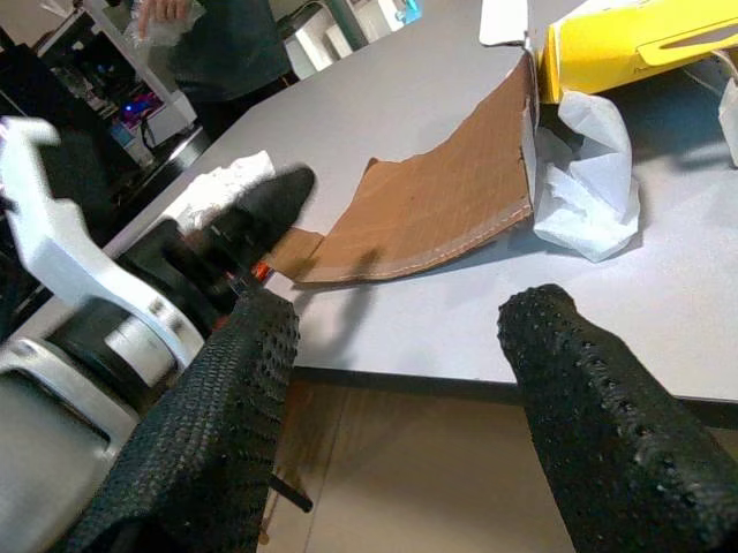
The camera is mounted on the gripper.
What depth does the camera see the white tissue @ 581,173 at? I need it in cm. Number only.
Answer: 19.9
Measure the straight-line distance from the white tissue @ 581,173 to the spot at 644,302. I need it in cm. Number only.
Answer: 6.4
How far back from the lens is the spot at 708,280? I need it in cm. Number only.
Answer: 15.5
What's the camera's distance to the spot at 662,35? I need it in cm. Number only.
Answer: 17.1
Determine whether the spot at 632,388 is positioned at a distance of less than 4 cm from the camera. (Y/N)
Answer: N.
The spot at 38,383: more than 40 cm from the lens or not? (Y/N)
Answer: N.
